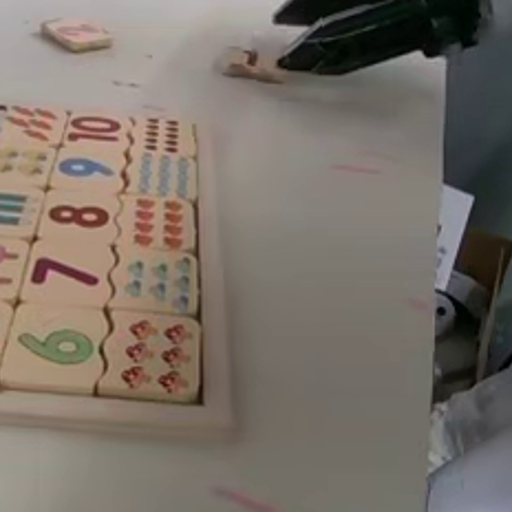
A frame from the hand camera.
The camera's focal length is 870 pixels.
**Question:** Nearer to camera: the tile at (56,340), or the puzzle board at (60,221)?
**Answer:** the tile

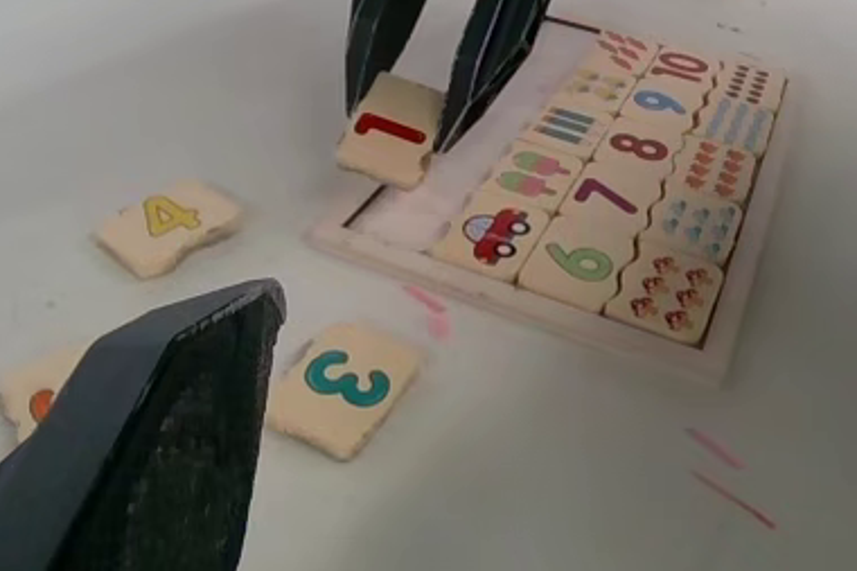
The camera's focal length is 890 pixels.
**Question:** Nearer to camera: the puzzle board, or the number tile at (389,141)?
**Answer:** the number tile

